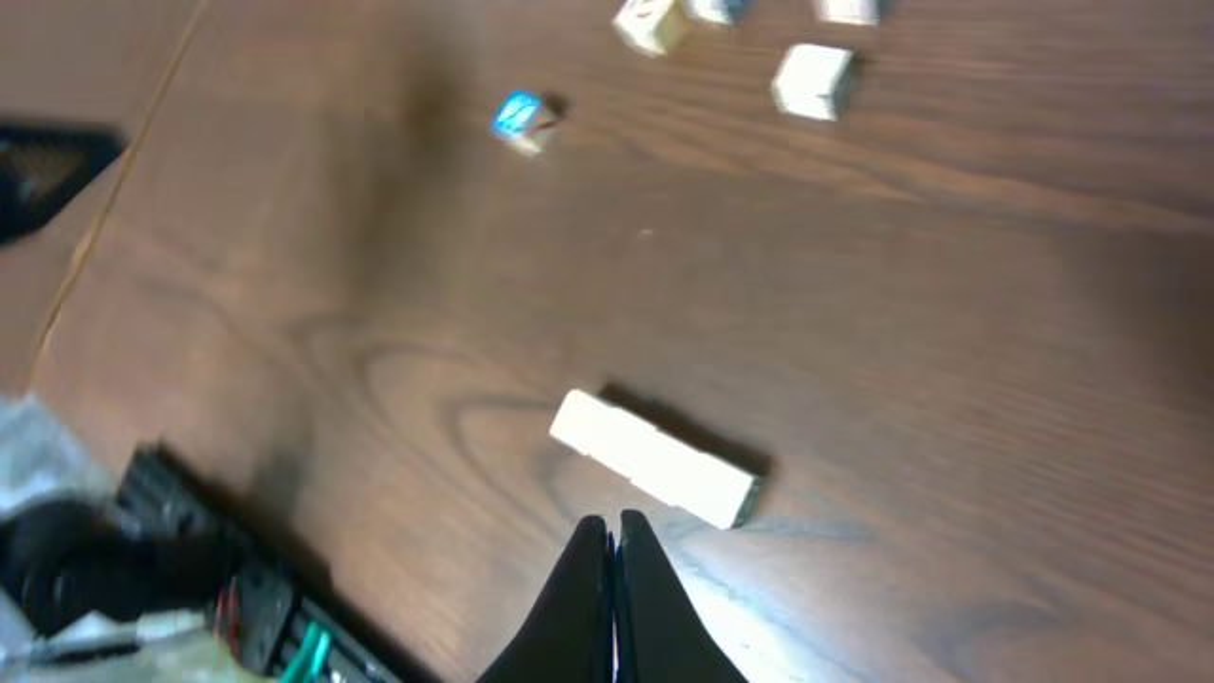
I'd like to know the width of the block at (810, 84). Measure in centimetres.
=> ~4.4 cm
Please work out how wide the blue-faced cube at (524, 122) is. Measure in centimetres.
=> ~4.0 cm
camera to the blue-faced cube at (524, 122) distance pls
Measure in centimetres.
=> ~44.9 cm
